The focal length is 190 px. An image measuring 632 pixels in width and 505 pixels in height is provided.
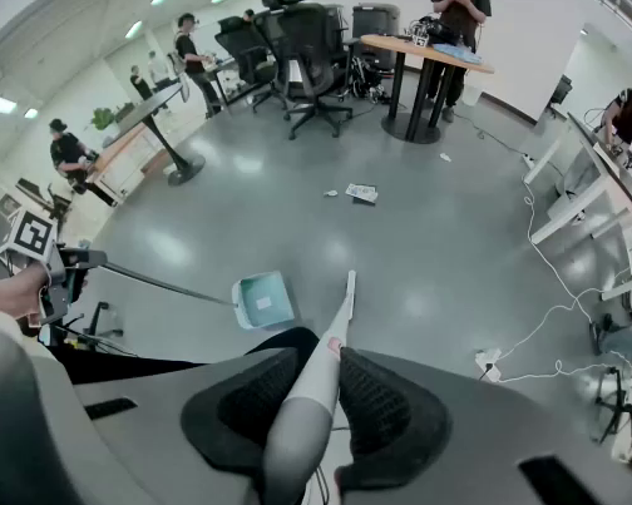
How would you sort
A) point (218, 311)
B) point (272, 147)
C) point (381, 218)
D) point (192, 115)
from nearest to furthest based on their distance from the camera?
point (218, 311)
point (381, 218)
point (272, 147)
point (192, 115)

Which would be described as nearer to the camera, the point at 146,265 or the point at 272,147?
the point at 146,265

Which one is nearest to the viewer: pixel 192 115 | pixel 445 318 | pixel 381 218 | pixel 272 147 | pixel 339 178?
pixel 445 318

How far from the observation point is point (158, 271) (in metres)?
1.194

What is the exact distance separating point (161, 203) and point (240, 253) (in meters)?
1.193

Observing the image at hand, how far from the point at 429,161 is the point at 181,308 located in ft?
7.126

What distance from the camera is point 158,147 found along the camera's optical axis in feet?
8.688

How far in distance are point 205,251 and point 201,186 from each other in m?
0.723

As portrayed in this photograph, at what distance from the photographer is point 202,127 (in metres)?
2.107

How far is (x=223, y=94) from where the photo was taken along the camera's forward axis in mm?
2154

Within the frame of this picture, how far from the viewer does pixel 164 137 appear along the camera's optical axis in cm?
288.2

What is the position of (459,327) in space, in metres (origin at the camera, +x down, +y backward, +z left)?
(0.404, -0.835, -0.776)

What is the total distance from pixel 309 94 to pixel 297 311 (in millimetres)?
1545

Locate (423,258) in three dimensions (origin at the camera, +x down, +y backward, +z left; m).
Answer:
(0.035, -1.017, -0.626)

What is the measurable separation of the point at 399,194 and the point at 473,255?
0.629 meters

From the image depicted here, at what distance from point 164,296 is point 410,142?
92.73 inches

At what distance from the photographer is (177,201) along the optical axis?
1.486 metres

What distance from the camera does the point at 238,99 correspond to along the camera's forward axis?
237.2cm

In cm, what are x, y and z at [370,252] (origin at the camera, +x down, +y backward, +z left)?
(0.0, -107.1, -31.7)

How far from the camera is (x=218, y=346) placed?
3.090ft

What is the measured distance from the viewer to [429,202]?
117.6 cm

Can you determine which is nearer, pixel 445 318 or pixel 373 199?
pixel 445 318

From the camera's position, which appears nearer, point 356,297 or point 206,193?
point 356,297
